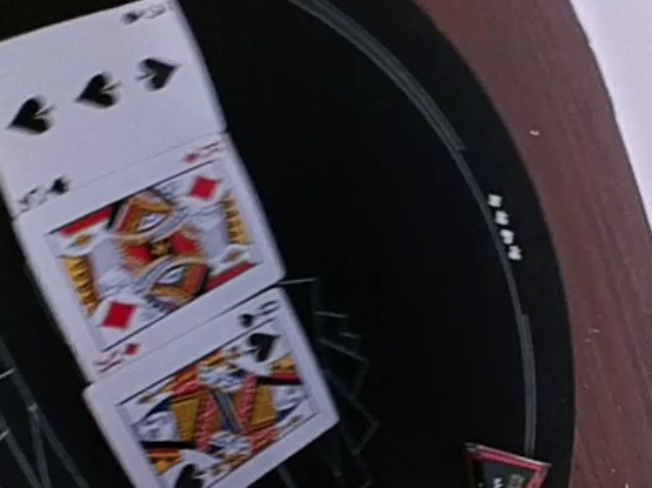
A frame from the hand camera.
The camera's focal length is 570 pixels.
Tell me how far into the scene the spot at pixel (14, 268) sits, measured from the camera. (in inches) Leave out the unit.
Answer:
6.5
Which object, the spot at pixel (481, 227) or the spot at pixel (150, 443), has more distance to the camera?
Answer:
spot at pixel (481, 227)
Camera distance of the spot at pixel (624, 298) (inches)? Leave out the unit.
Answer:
15.3
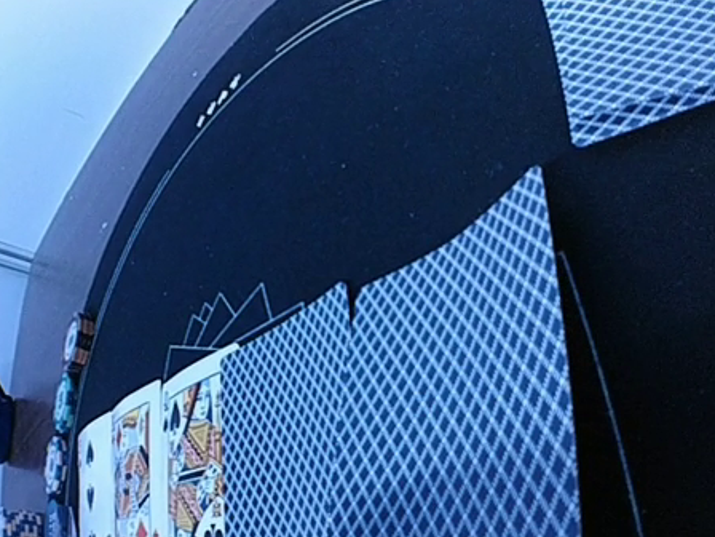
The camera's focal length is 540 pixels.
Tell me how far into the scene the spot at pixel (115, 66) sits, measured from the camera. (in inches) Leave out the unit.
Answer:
19.1
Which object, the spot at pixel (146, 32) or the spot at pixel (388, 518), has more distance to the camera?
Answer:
spot at pixel (146, 32)
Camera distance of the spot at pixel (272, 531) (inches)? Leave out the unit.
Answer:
5.4
